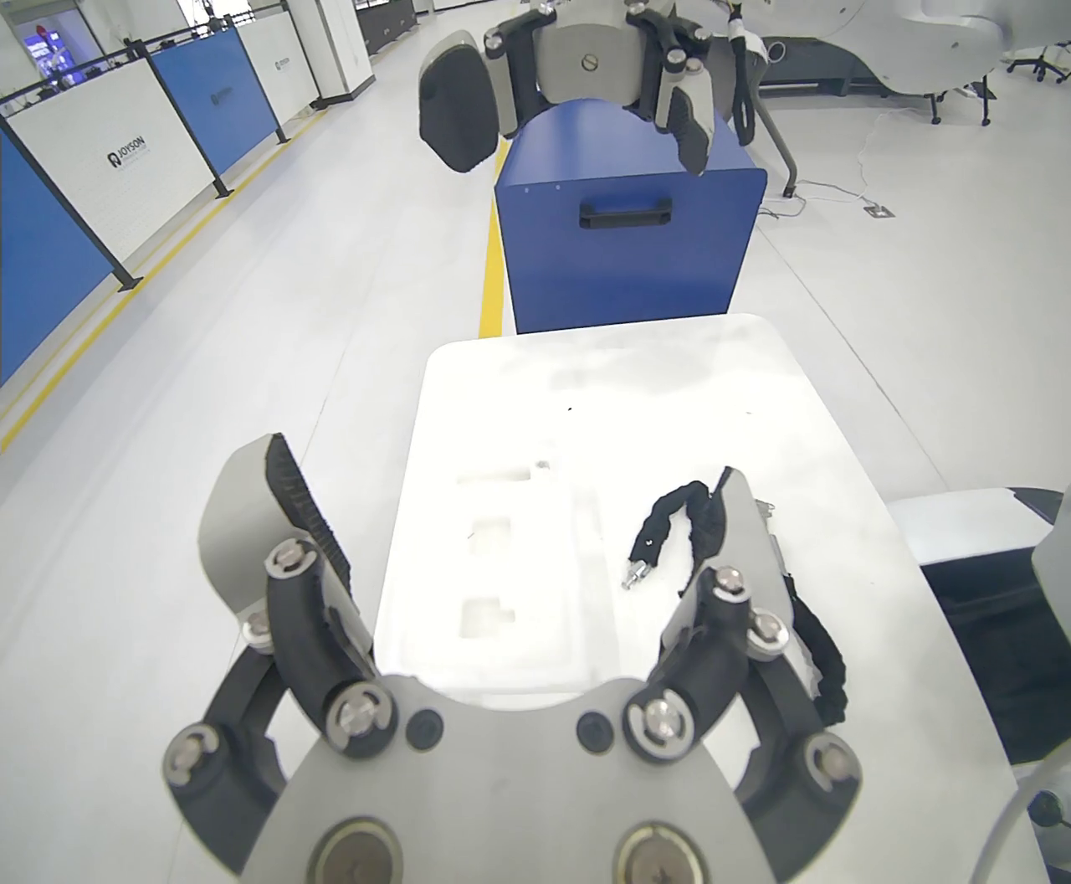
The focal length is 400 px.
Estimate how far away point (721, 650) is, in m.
0.07
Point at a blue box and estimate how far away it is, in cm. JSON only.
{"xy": [586, 170], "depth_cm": 62.5}
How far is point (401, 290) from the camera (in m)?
2.02
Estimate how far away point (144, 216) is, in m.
2.68
